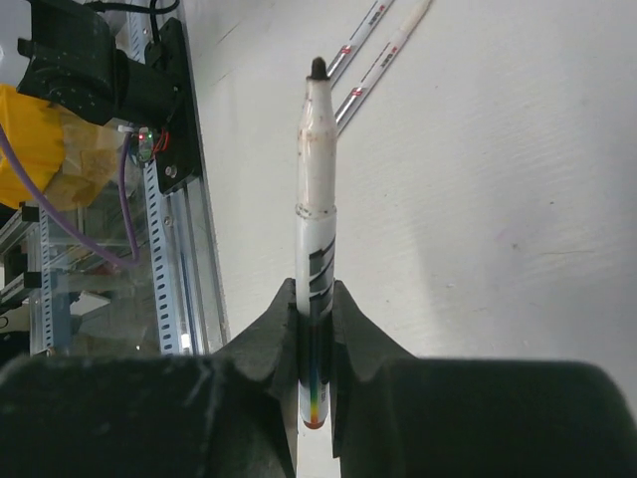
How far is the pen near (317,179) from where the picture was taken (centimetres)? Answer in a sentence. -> The distance between the lens and the pen near (317,179) is 8.5 centimetres.
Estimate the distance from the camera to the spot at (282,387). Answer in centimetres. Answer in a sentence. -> The distance between the lens and the spot at (282,387) is 7.2 centimetres.
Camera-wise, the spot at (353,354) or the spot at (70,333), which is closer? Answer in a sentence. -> Depth-wise, of the spot at (353,354) and the spot at (70,333), the nearer is the spot at (353,354).
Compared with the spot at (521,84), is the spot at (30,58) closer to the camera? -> No.
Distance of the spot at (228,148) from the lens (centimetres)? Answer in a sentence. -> Looking through the camera, the spot at (228,148) is about 37.3 centimetres away.
